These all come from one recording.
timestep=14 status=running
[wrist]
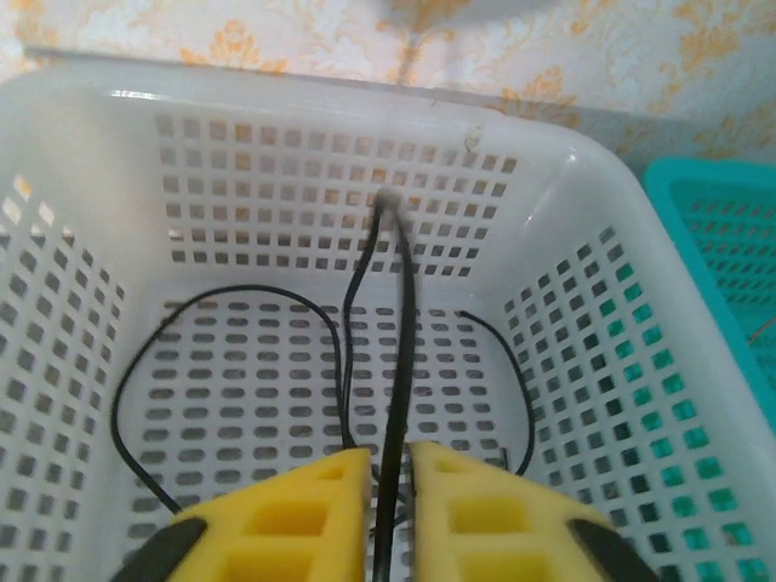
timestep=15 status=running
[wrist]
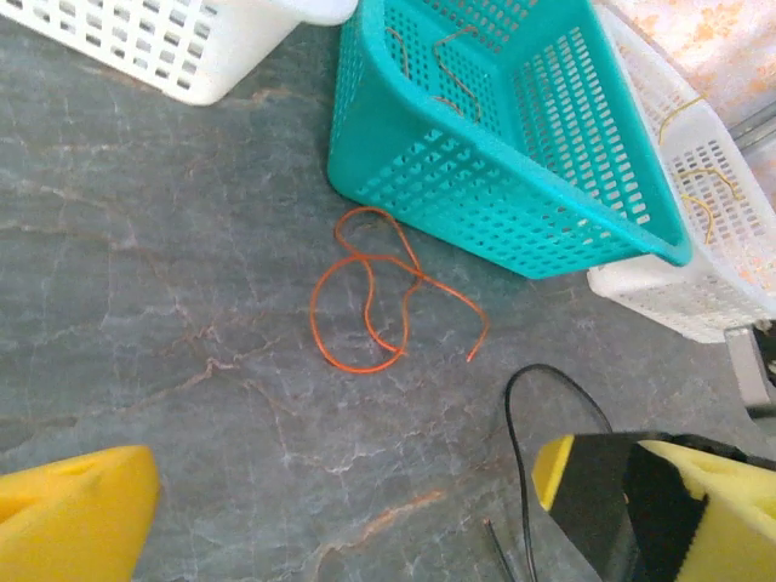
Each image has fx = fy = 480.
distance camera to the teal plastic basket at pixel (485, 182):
26cm
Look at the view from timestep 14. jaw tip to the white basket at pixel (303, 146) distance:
15cm
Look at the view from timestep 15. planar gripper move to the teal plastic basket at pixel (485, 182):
right 5cm; up 1cm
